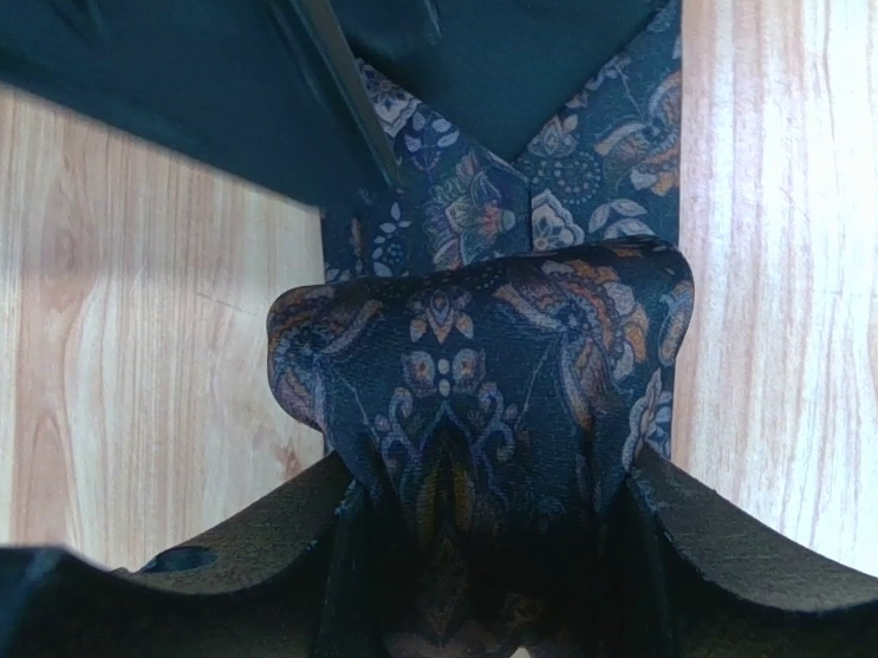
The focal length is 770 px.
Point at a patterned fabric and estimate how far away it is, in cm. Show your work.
Pixel: (474, 376)
Opposite edges: (471, 267), (529, 651)
Apparent size = sqrt((529 - 471)^2 + (651 - 267)^2) = 388 px
Real size ≈ 5.8 cm
Distance from the camera = focal length * real size / apparent size = 770 * 5.8 / 388 = 11.5 cm
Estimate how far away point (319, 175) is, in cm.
10.0
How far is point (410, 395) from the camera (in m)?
0.107
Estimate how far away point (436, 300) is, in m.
0.111
